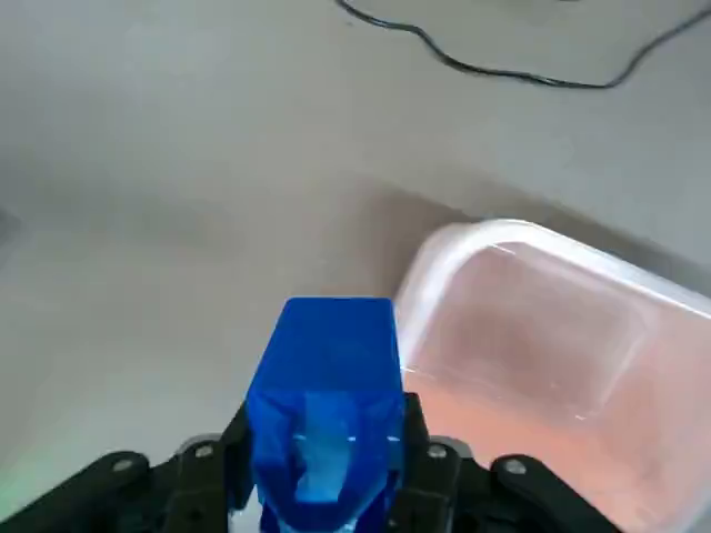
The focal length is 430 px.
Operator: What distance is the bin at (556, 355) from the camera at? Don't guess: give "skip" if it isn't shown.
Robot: about 49.6 cm
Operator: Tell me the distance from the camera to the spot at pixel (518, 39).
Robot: about 40.1 cm
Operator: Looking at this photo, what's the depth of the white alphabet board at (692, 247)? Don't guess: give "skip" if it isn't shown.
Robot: skip
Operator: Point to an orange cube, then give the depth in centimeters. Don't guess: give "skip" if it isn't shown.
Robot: skip
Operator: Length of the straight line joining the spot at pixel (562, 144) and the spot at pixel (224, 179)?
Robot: about 33.8 cm
